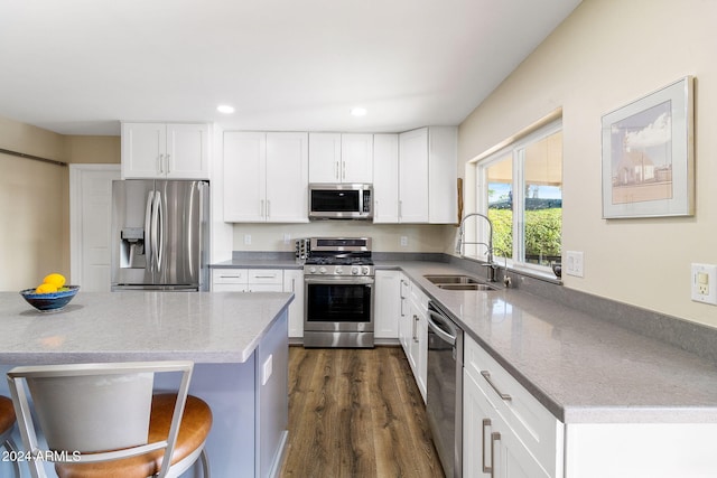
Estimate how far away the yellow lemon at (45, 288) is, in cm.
154.2
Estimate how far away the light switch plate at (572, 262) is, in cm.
168.0
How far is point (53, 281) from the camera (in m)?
1.58
